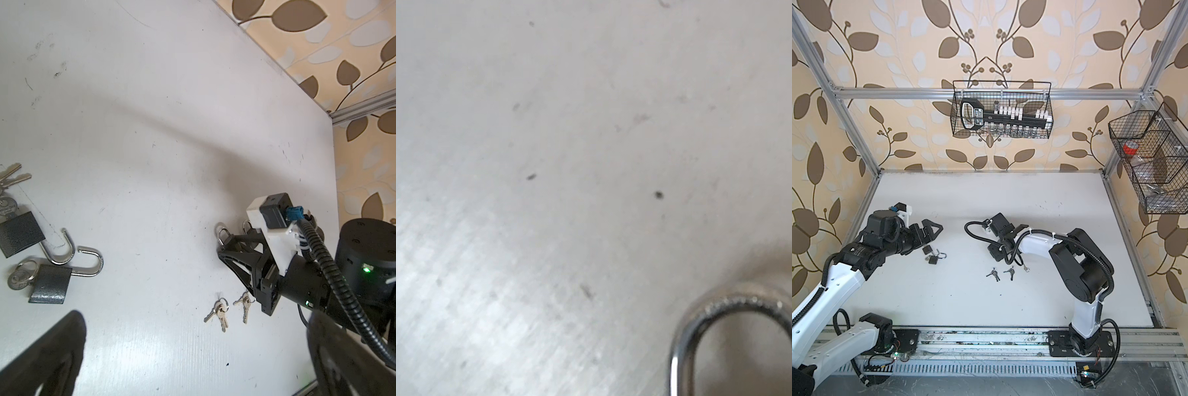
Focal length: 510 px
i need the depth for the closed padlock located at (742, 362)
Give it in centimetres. 9.6 cm
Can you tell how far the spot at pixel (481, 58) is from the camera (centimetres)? 10.6 cm
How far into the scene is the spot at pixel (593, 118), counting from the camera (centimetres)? 10.0 cm
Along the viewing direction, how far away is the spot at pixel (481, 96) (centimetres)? 10.6 cm
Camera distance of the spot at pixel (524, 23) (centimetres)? 10.3 cm
